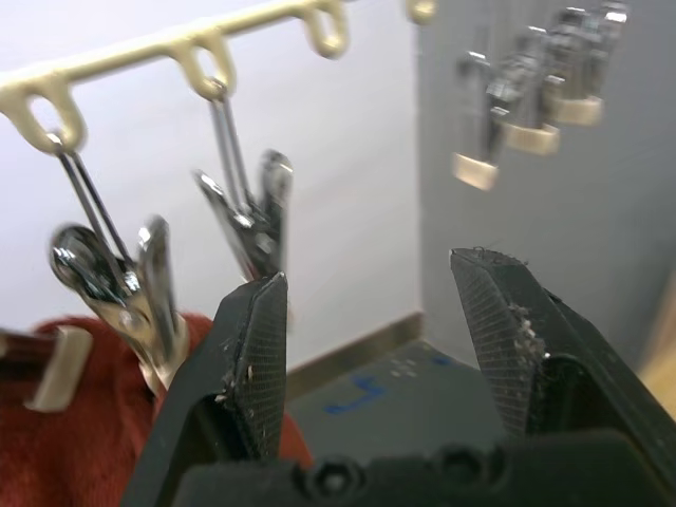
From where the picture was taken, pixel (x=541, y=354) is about 65 millimetres away.
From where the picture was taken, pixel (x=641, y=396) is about 61 millimetres away.
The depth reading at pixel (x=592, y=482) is 50 millimetres.
